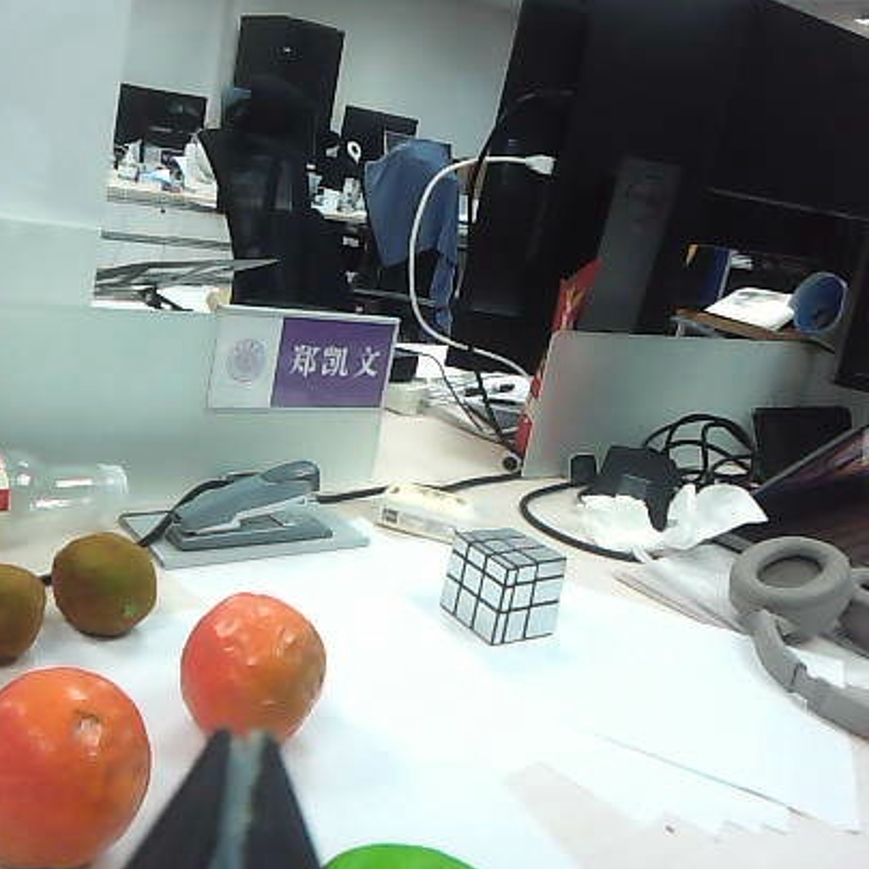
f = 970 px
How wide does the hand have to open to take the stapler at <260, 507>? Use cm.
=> 5.2
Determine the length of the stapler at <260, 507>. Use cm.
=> 11.6
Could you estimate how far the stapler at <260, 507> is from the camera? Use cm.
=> 74.6
